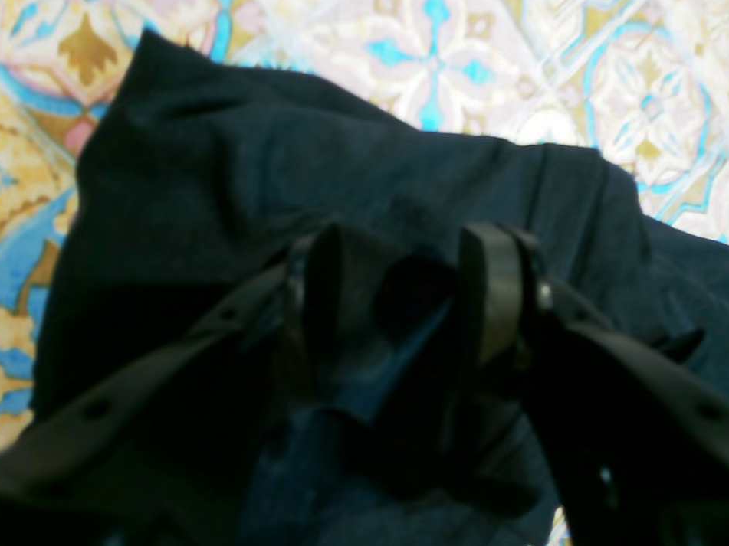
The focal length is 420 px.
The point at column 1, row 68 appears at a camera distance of 14.4 cm.
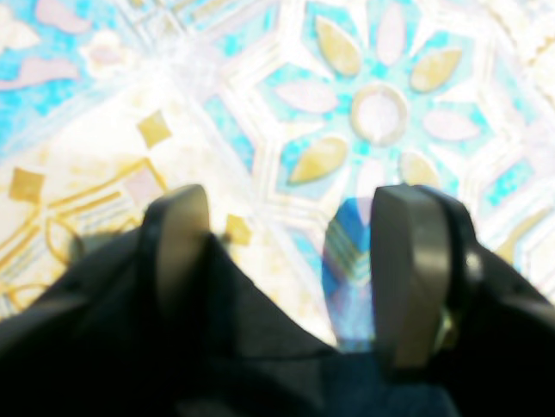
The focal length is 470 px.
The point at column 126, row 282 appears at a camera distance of 8.2 cm.
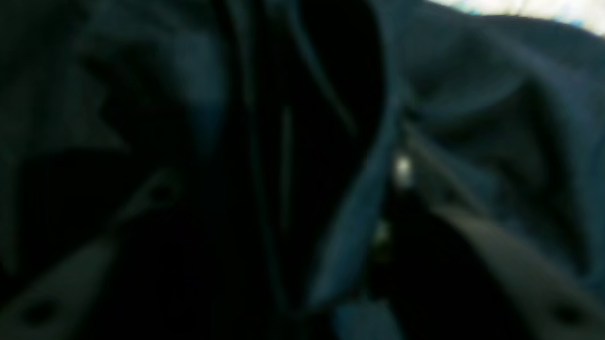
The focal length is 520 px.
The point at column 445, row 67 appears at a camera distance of 14.9 cm.
